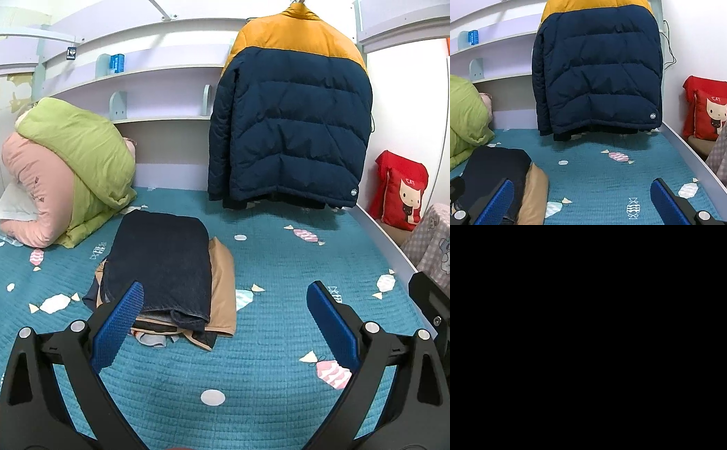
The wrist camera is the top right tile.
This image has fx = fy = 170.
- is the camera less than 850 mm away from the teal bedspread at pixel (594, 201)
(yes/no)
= Yes.
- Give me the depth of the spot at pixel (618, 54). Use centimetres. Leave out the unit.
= 68.9
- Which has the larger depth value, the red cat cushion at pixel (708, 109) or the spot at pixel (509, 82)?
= spot at pixel (509, 82)
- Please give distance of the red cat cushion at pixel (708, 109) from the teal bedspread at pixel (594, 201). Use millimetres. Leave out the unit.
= 920
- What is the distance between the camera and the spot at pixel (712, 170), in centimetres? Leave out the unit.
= 53.4
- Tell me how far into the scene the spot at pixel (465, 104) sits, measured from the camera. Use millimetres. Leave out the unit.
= 752
